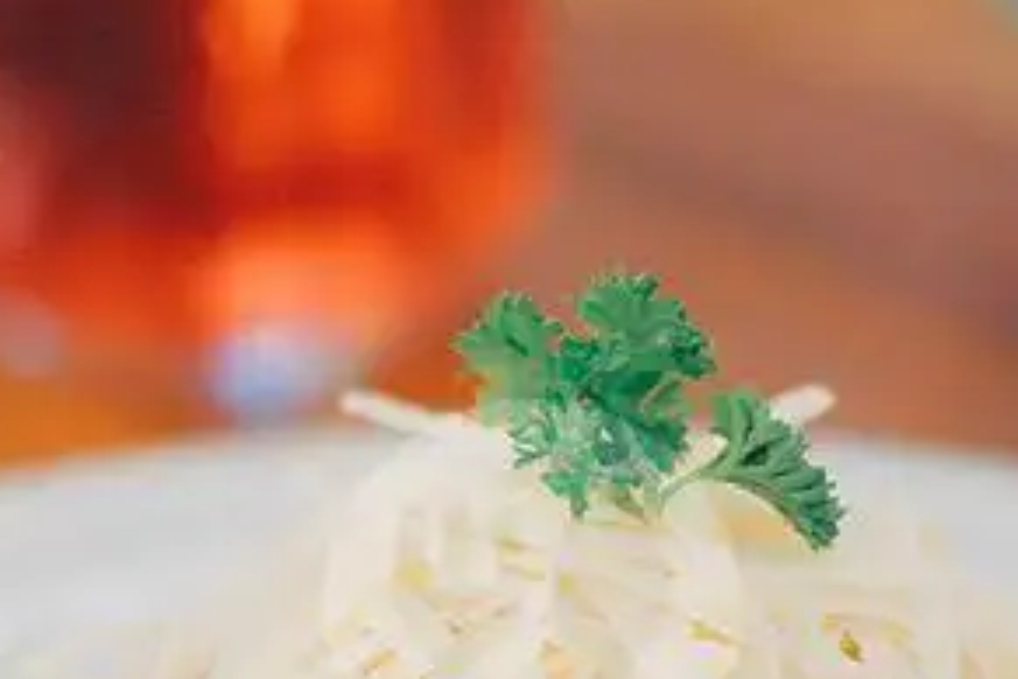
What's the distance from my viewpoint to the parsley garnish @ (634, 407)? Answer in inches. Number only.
19.5
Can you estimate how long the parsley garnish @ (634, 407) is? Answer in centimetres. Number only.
4.0
